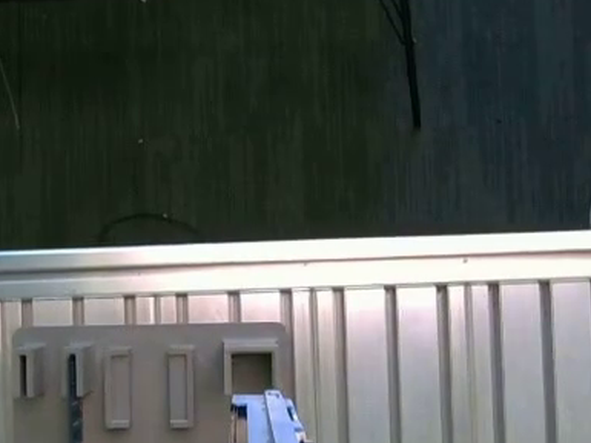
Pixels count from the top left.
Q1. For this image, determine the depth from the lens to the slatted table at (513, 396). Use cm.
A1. 46.6

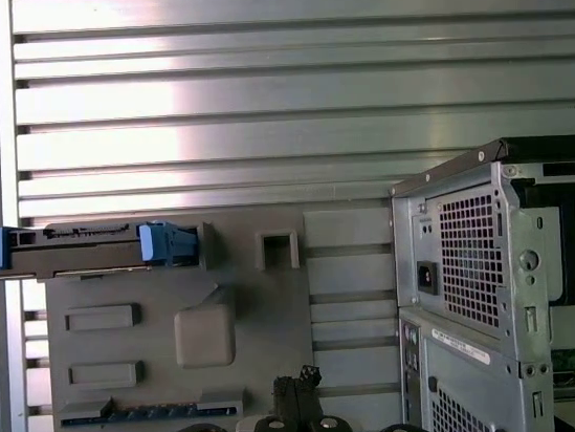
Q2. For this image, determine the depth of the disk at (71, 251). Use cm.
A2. 19.2

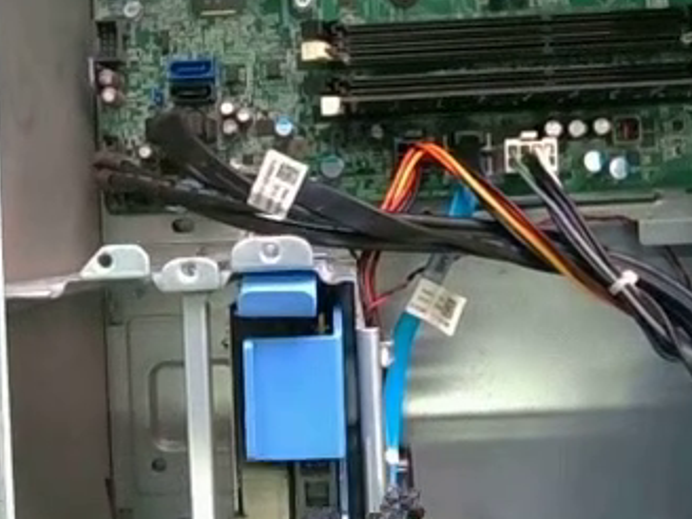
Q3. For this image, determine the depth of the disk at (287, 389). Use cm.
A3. 18.0

